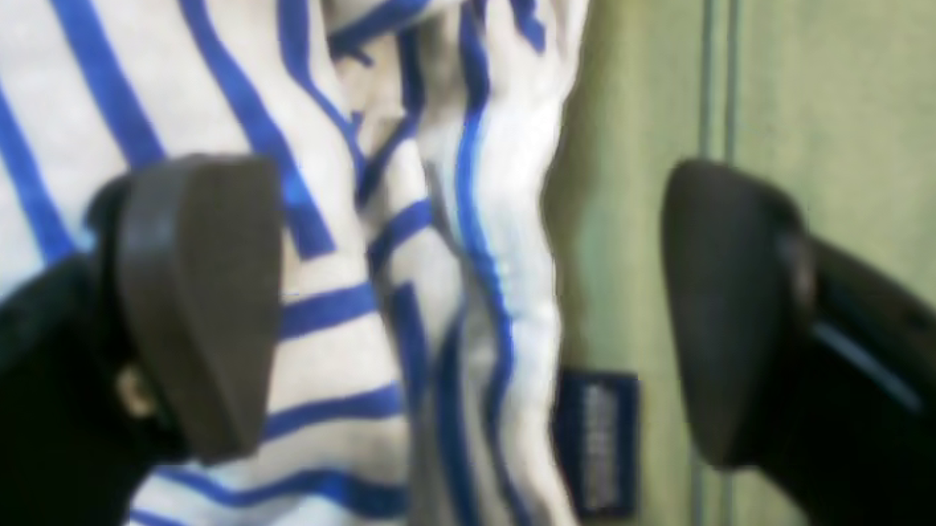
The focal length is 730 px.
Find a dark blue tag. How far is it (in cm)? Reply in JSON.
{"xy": [595, 443], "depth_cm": 15.4}
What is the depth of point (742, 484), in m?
0.16
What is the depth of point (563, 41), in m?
0.15
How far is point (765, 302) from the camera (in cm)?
7.5
